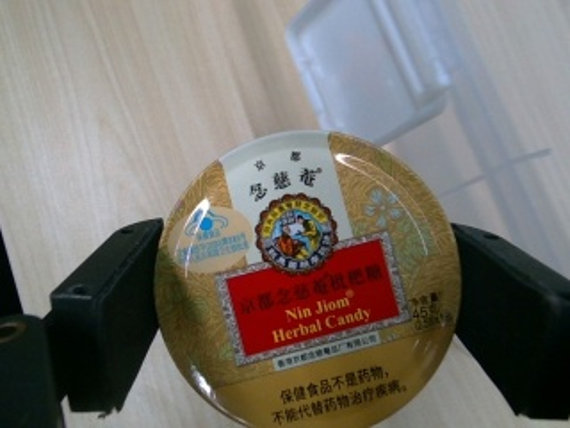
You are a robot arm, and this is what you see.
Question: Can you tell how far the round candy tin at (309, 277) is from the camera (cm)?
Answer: Approximately 7.6 cm.

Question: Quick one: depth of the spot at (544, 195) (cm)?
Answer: Approximately 22.9 cm.

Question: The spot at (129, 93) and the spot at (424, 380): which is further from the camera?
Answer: The spot at (129, 93).

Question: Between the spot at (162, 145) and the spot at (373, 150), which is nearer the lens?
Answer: The spot at (373, 150).

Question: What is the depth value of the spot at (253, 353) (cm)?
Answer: Approximately 7.5 cm.

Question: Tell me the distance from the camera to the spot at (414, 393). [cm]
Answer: Approximately 7.7 cm.

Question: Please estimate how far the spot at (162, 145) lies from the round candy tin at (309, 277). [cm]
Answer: Approximately 16.3 cm.

